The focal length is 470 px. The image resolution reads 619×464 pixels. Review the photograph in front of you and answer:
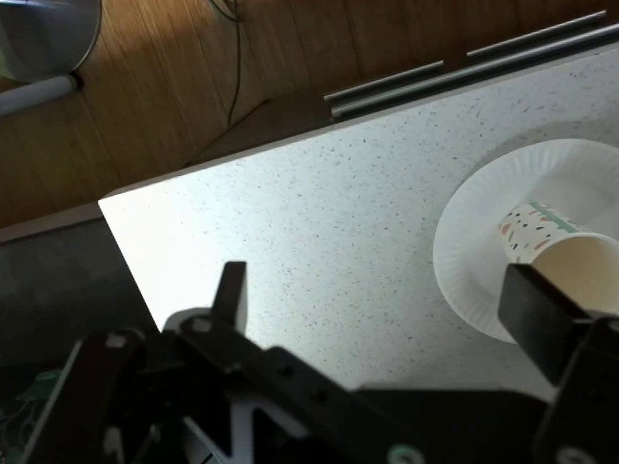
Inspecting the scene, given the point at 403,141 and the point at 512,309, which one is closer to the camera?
the point at 512,309

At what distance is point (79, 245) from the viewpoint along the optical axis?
1.003m

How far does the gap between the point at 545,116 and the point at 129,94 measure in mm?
1201

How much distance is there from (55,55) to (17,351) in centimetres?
82.1

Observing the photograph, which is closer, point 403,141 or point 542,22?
point 403,141

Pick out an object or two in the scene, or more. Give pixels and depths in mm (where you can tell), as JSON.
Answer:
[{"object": "cup", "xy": [569, 261]}, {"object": "bench", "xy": [314, 220], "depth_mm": 513}]

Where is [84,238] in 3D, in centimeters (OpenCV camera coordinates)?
(-48.6, 1.5, 99.5)

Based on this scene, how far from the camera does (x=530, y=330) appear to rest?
0.145 meters

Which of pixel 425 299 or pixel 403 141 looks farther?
pixel 425 299

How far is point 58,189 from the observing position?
4.893 feet

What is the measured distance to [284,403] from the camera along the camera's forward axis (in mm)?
84

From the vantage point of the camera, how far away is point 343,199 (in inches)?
19.74

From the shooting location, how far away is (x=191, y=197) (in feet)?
1.692

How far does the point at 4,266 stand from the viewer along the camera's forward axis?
41.05 inches

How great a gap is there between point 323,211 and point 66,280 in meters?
0.783

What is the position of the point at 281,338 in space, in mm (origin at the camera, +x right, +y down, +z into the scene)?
(-35, 130, 576)

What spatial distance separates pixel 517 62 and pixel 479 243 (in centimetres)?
18.3

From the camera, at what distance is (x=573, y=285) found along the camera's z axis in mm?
455
